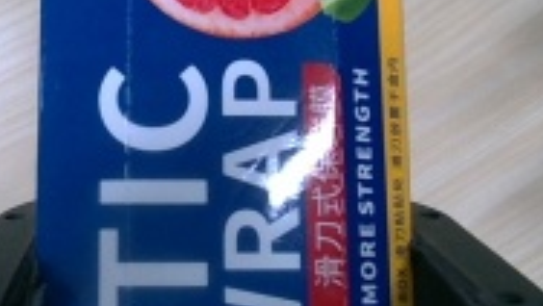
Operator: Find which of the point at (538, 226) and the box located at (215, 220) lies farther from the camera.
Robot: point at (538, 226)
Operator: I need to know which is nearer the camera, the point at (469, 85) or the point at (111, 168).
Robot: point at (111, 168)
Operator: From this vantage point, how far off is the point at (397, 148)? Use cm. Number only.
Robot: 9.4
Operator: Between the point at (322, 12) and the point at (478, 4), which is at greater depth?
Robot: point at (478, 4)
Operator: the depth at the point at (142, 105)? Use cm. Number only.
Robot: 8.8
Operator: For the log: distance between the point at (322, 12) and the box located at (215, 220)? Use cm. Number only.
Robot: 3.4
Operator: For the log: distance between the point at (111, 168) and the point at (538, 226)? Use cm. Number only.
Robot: 34.8
